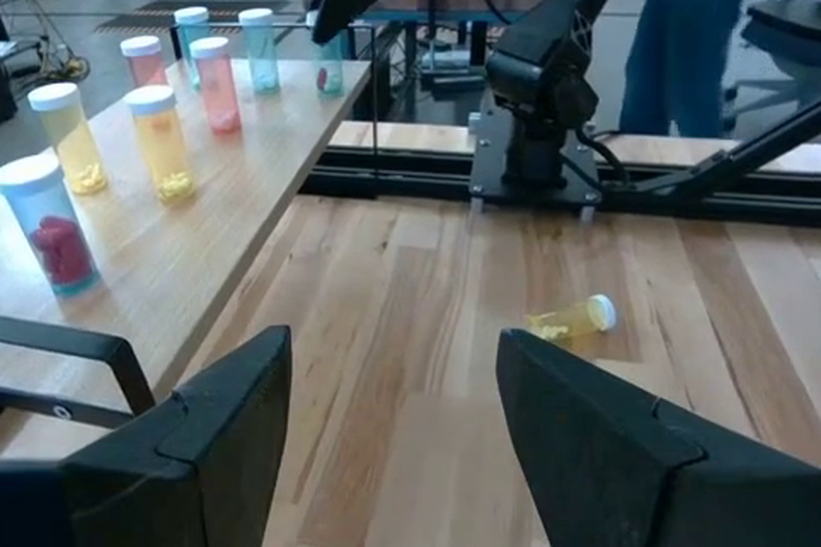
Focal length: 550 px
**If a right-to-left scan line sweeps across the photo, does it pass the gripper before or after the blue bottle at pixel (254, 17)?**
Before

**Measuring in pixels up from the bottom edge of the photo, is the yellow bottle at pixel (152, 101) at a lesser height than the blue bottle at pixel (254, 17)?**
Yes

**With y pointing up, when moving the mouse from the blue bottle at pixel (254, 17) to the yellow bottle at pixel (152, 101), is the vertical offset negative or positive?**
Negative

